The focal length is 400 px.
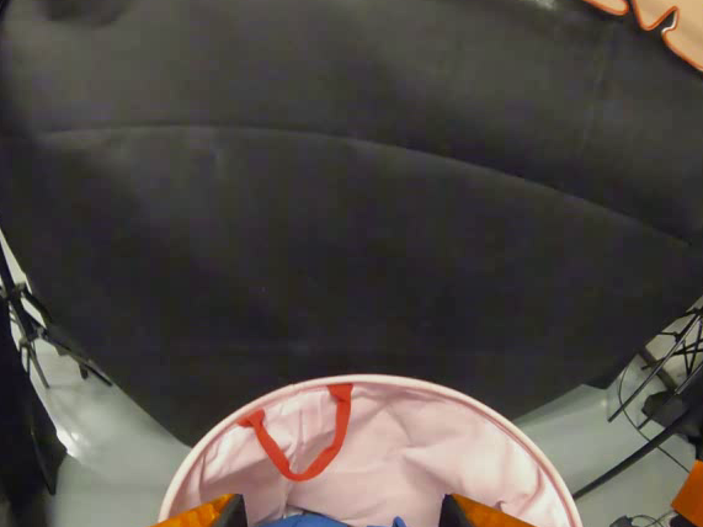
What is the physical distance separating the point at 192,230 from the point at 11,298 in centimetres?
33.6

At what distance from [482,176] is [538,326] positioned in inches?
12.48

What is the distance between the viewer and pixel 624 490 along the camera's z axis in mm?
702

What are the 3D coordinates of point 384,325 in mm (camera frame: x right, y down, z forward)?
(50, 106, 585)

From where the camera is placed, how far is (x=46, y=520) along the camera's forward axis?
1.573 feet

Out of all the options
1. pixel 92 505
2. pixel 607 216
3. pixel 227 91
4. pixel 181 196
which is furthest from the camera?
pixel 92 505

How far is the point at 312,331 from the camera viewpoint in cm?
57.4

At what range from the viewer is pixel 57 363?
2.776 feet

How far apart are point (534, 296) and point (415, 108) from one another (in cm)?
36.1

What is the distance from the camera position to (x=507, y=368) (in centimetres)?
66.6

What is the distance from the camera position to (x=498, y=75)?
0.402 m

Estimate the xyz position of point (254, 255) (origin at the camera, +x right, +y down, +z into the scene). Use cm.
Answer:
(-12.3, -1.4, 49.1)

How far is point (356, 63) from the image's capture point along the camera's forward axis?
1.270 feet

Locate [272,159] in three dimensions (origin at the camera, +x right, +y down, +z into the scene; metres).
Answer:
(-0.088, -0.137, 0.430)

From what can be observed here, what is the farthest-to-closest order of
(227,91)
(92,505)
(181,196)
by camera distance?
(92,505) → (181,196) → (227,91)

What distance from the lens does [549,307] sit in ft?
1.909

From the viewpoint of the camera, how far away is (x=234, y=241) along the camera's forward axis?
1.561ft

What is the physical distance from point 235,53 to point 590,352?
0.819 m

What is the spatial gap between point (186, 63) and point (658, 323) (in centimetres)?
95.0

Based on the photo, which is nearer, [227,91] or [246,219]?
[227,91]

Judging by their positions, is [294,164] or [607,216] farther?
[607,216]

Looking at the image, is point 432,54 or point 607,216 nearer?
point 432,54

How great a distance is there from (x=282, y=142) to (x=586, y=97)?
402mm
